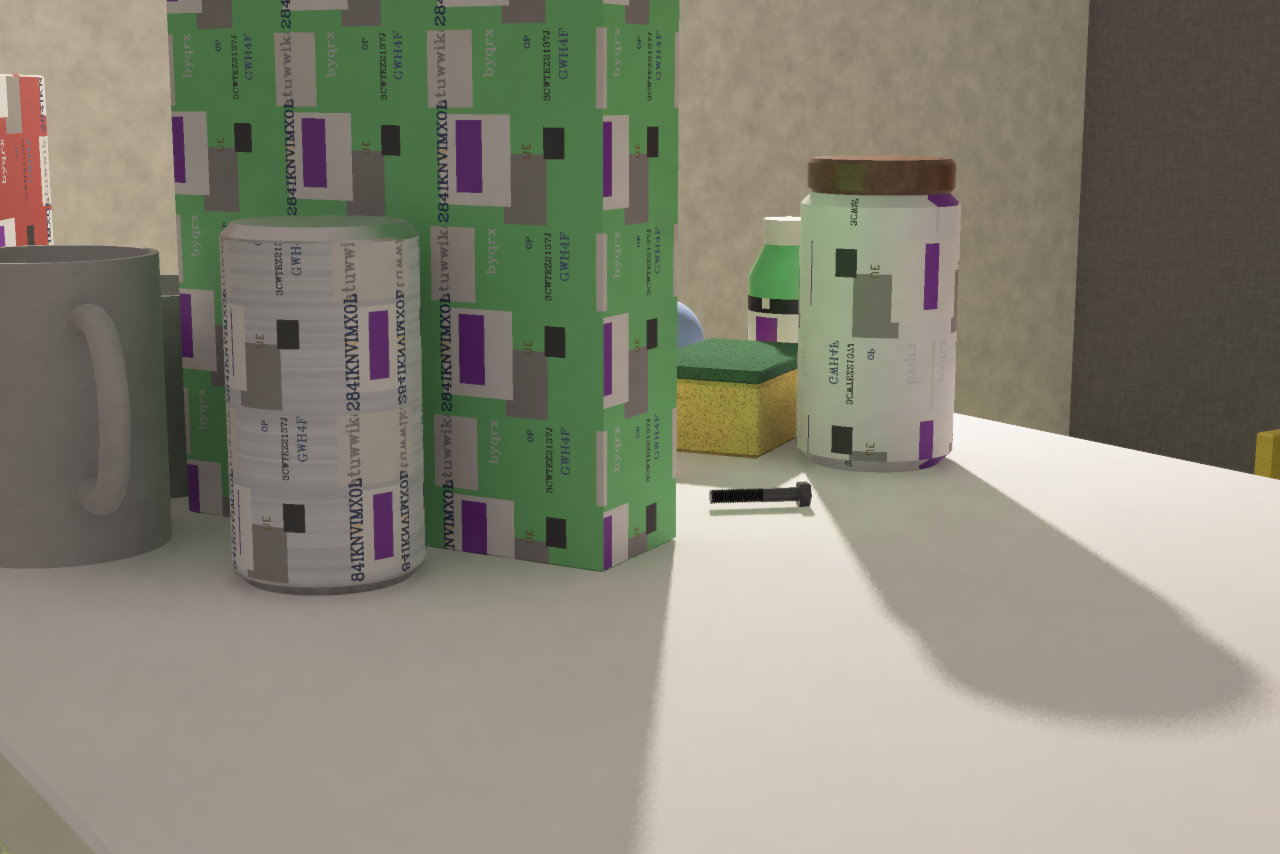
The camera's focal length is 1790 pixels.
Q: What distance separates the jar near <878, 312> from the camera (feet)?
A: ~2.5 feet
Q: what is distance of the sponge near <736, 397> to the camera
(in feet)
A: ~2.7 feet
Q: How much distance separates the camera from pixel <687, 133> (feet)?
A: ~14.4 feet
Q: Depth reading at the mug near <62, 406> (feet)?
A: ~2.0 feet
